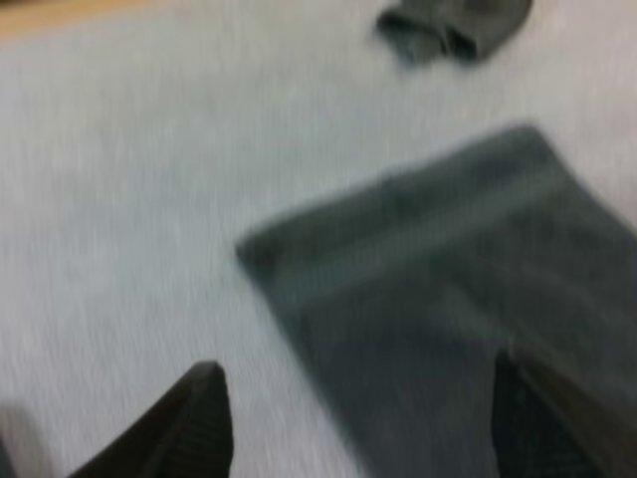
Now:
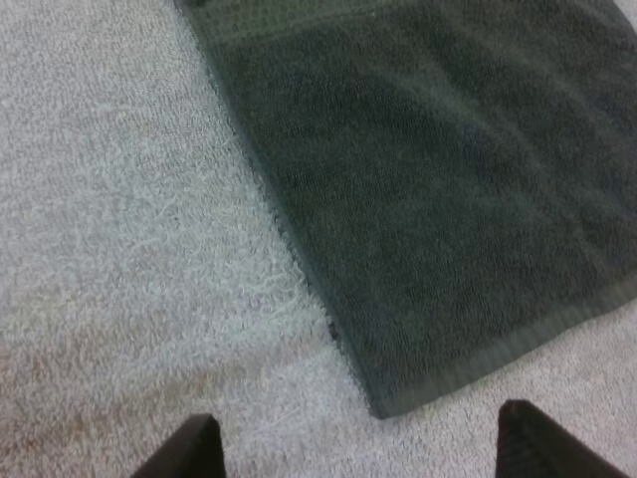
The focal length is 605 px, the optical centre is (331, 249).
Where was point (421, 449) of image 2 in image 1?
out of view
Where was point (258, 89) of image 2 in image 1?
[318, 337]
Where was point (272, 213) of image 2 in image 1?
[338, 438]
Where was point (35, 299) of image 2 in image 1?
out of view
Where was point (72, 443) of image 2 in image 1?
out of view
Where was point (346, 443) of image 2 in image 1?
out of view
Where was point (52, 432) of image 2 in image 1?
out of view
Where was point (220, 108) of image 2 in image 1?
[290, 356]
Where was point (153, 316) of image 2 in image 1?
out of view
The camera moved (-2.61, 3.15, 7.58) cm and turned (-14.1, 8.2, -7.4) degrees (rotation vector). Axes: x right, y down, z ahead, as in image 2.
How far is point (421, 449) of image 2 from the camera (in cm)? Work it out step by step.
Same point in image 1: out of view, so can't triangulate
Depth by eye: about 25.5 cm
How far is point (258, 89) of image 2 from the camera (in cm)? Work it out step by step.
Same point in image 1: (318, 337)
Lens distortion: small
With the camera's turn undone = (318, 337) rotated by (14.1, -8.2, 7.4) degrees = (229, 180)
Shift in y = 180 - 89 = 91 px
Pixels from centre = 180 - 249 = -69 px
Depth = (focal length * move down - pixels from centre * move ahead) / shift = (605 * 3.15 - (-69) * 7.58) / 91 = (1905.75 - (-523.02)) / 91 = 2428.77 / 91 = 26.7 cm
